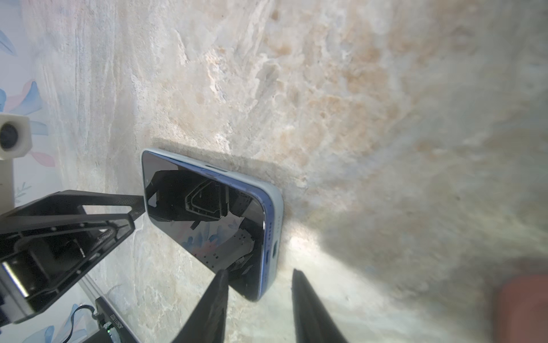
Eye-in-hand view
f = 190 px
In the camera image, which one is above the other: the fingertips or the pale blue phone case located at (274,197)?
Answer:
The pale blue phone case located at (274,197)
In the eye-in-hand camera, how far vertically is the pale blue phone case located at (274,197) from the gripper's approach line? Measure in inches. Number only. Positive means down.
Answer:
-1
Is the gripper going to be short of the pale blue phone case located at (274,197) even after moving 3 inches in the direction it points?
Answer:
No
